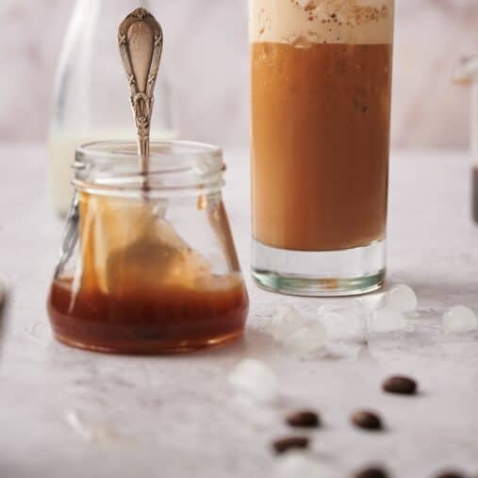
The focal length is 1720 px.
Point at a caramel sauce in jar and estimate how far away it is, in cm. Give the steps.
Location: (148, 273)
Endpoints: (54, 277), (239, 270)
Size in the image = sqrt((239 - 54)^2 + (277 - 270)^2) = 185 px
Actual size ≈ 7.0 cm
Depth = focal length * actual size / size in the image = 1720 * 7.0 / 185 = 65.1 cm
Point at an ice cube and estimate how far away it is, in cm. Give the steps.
Location: (301, 475)
Endpoints: (273, 477), (335, 474)
Size in the image = sqrt((335 - 273)^2 + (477 - 474)^2) = 62 px
Actual size ≈ 1.9 cm
Depth = focal length * actual size / size in the image = 1720 * 1.9 / 62 = 52.7 cm
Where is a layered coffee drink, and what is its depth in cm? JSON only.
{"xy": [320, 87], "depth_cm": 72.8}
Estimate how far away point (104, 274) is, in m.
0.645
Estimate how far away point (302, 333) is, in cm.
64.8
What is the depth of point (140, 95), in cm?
67.9
